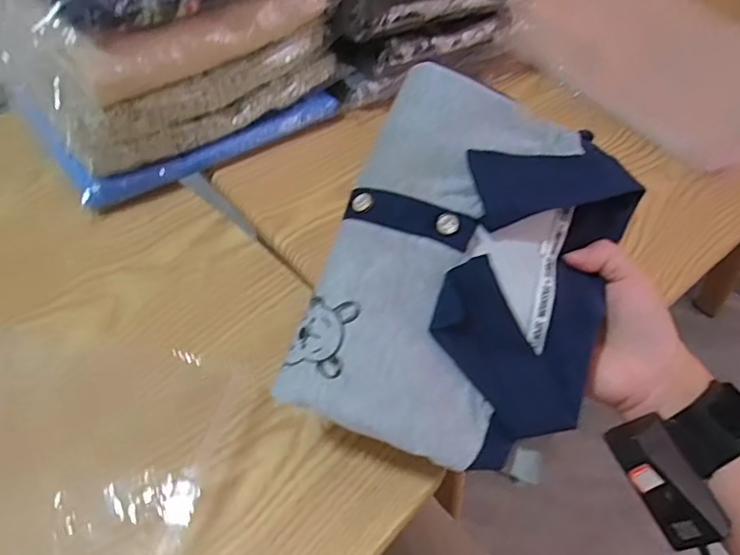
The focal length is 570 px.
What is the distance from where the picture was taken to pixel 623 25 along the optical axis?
2.684 ft

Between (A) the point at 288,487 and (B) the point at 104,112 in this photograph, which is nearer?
(A) the point at 288,487

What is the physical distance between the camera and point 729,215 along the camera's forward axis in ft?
1.834

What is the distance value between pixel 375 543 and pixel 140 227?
0.341 metres

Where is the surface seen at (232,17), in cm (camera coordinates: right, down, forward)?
(-11.9, -22.5, 49.0)

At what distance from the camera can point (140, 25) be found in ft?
1.473

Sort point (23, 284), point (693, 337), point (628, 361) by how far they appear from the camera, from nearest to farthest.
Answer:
point (628, 361) → point (23, 284) → point (693, 337)

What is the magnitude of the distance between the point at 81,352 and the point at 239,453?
0.153 m

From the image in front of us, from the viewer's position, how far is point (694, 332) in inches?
52.38

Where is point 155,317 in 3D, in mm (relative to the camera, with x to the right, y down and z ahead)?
(-172, 32, 453)

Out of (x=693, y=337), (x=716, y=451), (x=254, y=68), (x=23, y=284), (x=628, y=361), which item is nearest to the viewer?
(x=716, y=451)

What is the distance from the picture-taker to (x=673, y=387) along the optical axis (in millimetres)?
337

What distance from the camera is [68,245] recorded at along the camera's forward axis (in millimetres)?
497

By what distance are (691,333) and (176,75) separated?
50.69 inches

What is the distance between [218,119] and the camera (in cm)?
54.7

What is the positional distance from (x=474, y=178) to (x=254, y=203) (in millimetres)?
268

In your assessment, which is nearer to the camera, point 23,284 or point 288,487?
point 288,487

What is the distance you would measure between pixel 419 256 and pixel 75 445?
263 mm

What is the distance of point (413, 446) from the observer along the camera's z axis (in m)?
0.321

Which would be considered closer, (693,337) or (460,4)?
(460,4)

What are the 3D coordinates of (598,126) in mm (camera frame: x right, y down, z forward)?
(253, -167, 629)

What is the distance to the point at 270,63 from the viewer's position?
54.5cm

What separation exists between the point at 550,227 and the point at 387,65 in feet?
0.991
